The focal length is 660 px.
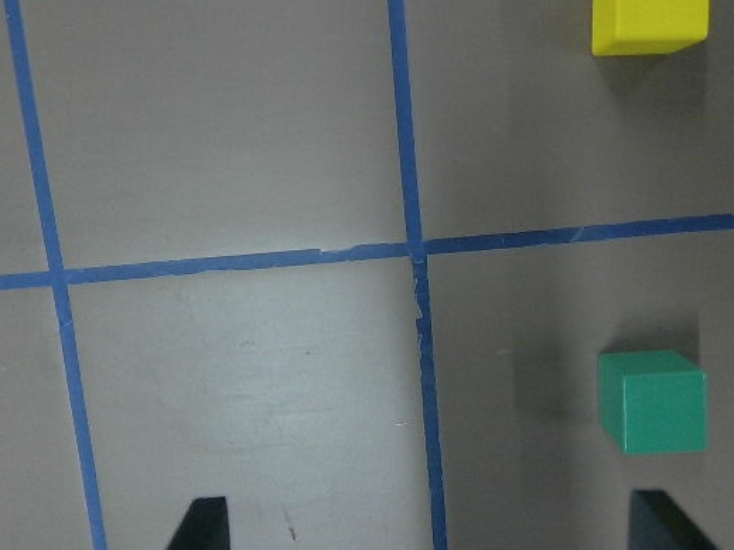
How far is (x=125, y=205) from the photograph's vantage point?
1.406 feet

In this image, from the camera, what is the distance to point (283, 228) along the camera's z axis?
427 mm

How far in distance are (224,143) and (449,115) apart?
0.472 feet

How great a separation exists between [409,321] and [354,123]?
133mm

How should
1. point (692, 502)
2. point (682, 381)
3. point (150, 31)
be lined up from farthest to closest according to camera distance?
point (692, 502), point (150, 31), point (682, 381)

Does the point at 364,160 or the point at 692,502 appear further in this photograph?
the point at 692,502

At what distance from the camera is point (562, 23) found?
40.0cm

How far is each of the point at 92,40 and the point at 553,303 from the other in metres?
0.338

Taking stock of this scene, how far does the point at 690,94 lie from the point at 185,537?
39.8cm

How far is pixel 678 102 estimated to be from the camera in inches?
15.92

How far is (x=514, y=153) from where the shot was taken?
1.356 ft

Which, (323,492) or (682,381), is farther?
(323,492)

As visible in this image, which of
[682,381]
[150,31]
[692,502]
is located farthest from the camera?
[692,502]

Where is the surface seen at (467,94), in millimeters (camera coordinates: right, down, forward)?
(63, -113, 409)

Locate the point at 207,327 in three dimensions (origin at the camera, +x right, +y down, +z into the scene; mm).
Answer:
(-107, 35, 440)

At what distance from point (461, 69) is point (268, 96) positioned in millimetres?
122

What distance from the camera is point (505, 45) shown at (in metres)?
0.403

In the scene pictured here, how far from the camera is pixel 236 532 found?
46.2 centimetres

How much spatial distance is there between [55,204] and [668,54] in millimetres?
399

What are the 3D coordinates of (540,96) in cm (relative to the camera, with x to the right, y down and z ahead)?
(10.8, -11.1, 40.7)

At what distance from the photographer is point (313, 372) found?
442mm

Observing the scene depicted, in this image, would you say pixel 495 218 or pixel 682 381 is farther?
pixel 495 218

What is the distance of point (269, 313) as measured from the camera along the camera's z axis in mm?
436
